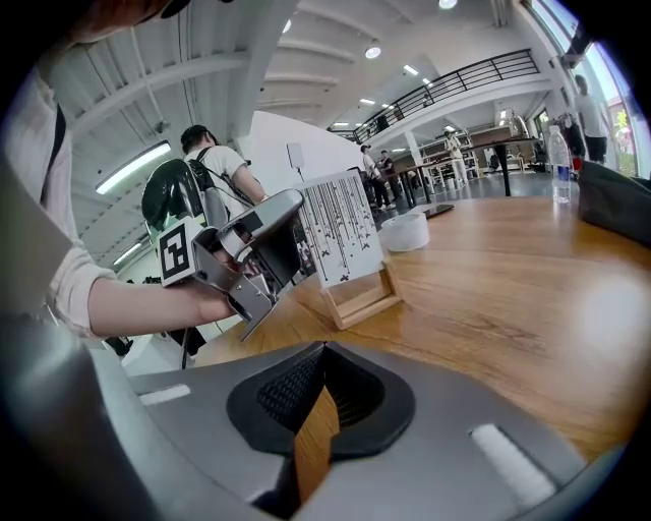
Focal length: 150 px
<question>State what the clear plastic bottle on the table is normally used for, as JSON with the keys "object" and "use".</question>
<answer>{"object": "clear plastic bottle", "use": "holding drinking water or another liquid"}</answer>
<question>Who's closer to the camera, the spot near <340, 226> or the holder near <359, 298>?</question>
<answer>the spot near <340, 226></answer>
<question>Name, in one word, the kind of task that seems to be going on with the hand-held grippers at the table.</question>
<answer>Manipulation</answer>
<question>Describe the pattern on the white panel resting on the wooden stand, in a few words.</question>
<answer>Dark vertical lines and spots on white</answer>
